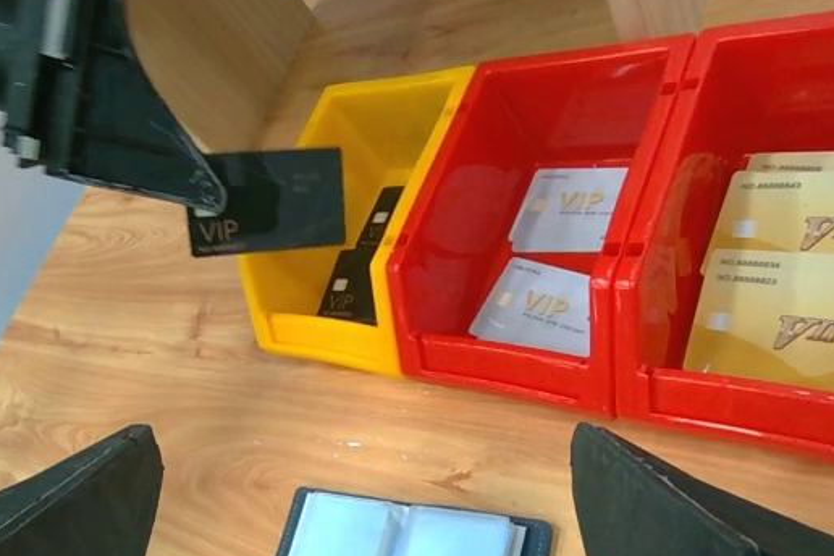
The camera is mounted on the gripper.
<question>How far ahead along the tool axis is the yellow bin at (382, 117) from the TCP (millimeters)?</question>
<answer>Roughly 340 millimeters ahead of the tips.</answer>
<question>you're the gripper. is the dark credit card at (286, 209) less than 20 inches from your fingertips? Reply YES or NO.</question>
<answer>YES.</answer>
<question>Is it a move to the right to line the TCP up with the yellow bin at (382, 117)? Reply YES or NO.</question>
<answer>YES.</answer>
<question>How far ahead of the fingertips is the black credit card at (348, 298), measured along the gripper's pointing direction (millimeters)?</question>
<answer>Estimated 249 millimeters.</answer>
